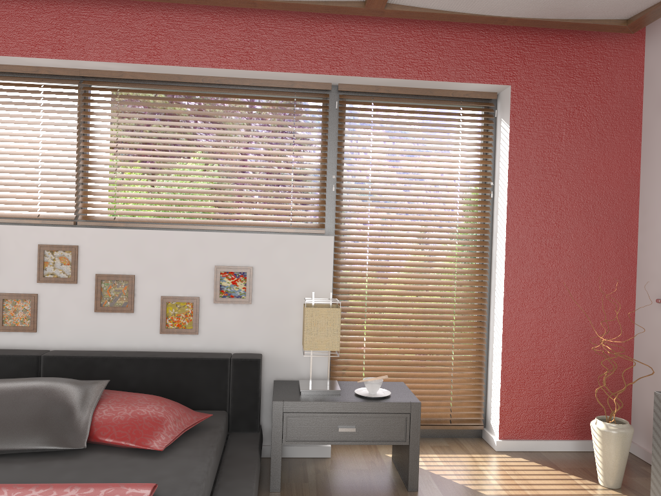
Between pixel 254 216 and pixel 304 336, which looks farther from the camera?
pixel 254 216

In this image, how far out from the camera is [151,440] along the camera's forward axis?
2267 millimetres

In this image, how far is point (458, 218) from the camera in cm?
346

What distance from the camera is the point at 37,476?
2.01 metres

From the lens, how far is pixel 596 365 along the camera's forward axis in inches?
132

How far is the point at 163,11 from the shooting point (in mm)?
3117

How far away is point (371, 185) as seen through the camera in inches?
135

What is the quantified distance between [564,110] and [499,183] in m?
0.55

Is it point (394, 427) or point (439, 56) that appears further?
point (439, 56)

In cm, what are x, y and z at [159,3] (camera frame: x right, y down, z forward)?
(-93, -133, 312)

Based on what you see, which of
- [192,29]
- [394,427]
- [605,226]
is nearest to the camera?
[394,427]

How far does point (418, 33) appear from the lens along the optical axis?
3237mm

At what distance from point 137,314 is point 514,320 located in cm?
210

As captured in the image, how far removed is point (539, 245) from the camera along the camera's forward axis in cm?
331

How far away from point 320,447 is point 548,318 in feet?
4.91

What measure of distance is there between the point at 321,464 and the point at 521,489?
1.00m

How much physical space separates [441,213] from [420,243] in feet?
0.73

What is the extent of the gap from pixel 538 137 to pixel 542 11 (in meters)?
0.71

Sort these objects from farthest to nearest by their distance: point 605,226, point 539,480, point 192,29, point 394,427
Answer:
point 605,226 → point 192,29 → point 539,480 → point 394,427

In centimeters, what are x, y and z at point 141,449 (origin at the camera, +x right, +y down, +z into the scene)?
(-76, 81, 229)

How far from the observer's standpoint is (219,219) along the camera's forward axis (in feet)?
11.1

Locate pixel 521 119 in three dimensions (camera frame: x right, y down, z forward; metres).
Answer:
(1.10, -0.74, 3.29)

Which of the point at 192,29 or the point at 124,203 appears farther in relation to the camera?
the point at 124,203
